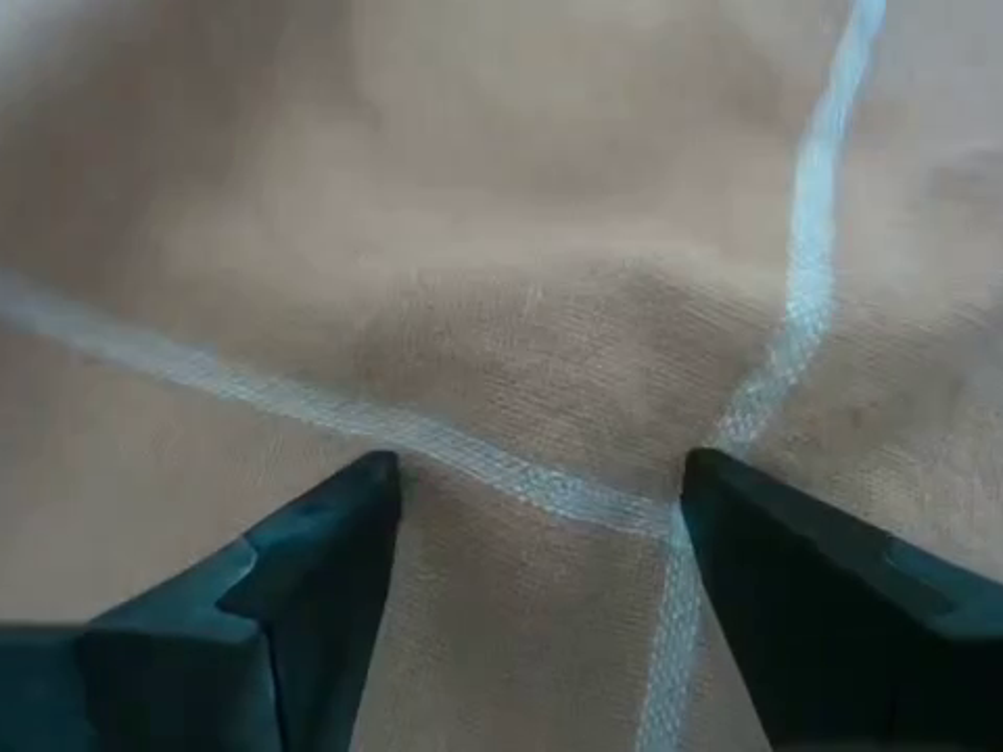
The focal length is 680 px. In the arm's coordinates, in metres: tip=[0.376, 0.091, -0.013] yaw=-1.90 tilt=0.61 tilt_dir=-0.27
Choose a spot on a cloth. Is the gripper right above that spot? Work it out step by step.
Cloth: at (538, 241)
Spot straight below the gripper: (551, 491)
Offset right in the image ≈ -0.001 m
Offset up in the image ≈ 0.041 m
Image right, in the arm's axes = (cos(yaw), sin(yaw)) = (cos(-1.90), sin(-1.90)) = (-0.323, -0.946)
Image up, in the arm's axes = (-sin(yaw), cos(yaw)) = (0.946, -0.323)
Move = offset right · image right + offset up · image up = -0.001 · (-0.323, -0.946) + 0.041 · (0.946, -0.323) = (0.039, -0.012) m
Target = tip + move = (0.376, 0.091) + (0.039, -0.012) = (0.415, 0.079) m
Length of the move = √(0.039² + (-0.012)²) = 0.041 m
Lined up (within 0.02 m)? 0.041 ≥ 0.02, so no
